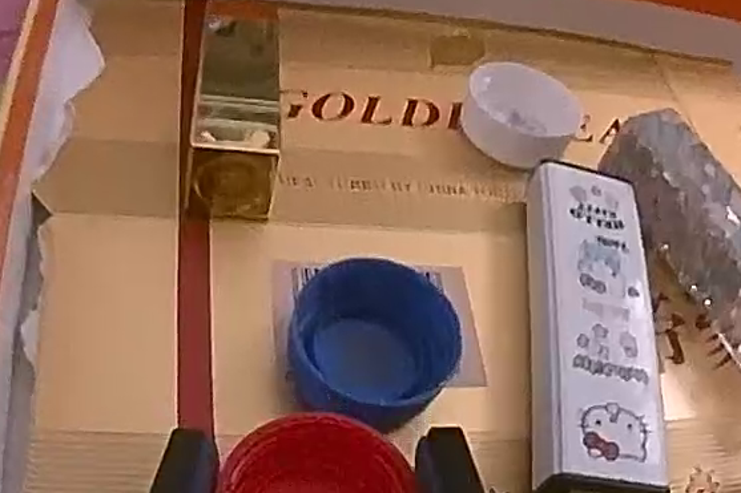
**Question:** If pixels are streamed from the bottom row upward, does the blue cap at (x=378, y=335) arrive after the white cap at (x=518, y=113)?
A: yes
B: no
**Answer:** B

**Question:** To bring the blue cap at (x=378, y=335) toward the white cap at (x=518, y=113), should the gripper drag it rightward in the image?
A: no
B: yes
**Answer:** B

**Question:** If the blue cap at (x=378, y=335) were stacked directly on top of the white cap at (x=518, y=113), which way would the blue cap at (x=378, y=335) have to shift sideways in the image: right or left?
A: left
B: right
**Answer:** B

